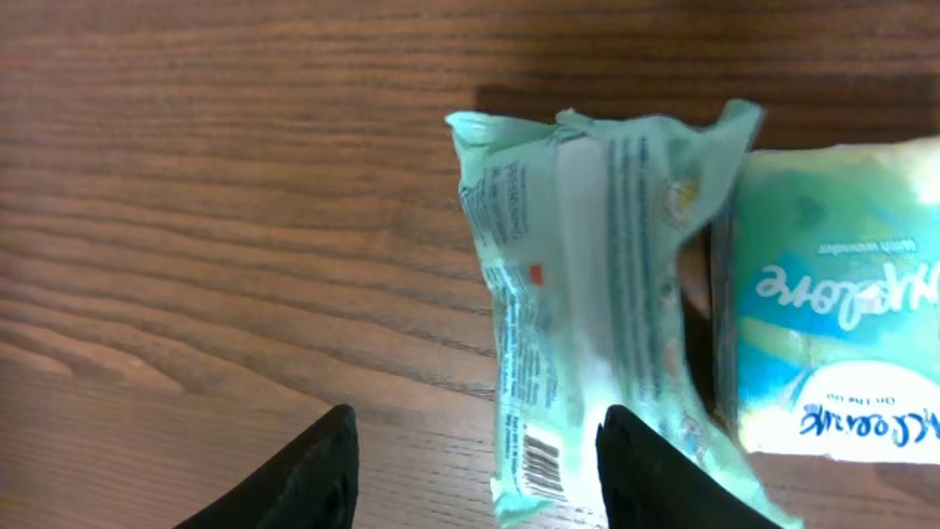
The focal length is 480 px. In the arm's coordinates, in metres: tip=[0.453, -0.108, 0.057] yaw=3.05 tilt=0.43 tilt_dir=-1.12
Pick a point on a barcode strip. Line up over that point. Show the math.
Barcode strip: at (539, 453)
Going straight down, the gripper lands at: (500, 379)
Error right in the image ≈ 0.012 m
Error up in the image ≈ -0.019 m
Image right, in the arm's axes = (cos(yaw), sin(yaw)) = (cos(3.05), sin(3.05)) = (-0.996, 0.091)
Image up, in the arm's axes = (-sin(yaw), cos(yaw)) = (-0.091, -0.996)
Move = error right * image right + error up * image up = 0.012 * (-0.996, 0.091) + (-0.019) * (-0.091, -0.996) = (-0.010, 0.020) m
New position = tip + move = (0.453, -0.108) + (-0.010, 0.020) = (0.443, -0.088) m
Distance to move = sqrt((-0.010)^2 + 0.020^2) = 0.022 m
Lined up already (within 0.02 m)? 0.022 >= 0.02, so no
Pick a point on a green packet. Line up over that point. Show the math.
Green packet: at (589, 191)
Going straight down, the gripper lands at: (500, 379)
Error right in the image ≈ 0.022 m
Error up in the image ≈ 0.049 m
Image right, in the arm's axes = (cos(yaw), sin(yaw)) = (cos(3.05), sin(3.05)) = (-0.996, 0.091)
Image up, in the arm's axes = (-sin(yaw), cos(yaw)) = (-0.091, -0.996)
Move = error right * image right + error up * image up = 0.022 * (-0.996, 0.091) + 0.049 * (-0.091, -0.996) = (-0.026, -0.047) m
New position = tip + move = (0.453, -0.108) + (-0.026, -0.047) = (0.427, -0.155) m
Distance to move = sqrt((-0.026)^2 + (-0.047)^2) = 0.054 m
Lined up already (within 0.02 m)? 0.054 >= 0.02, so no
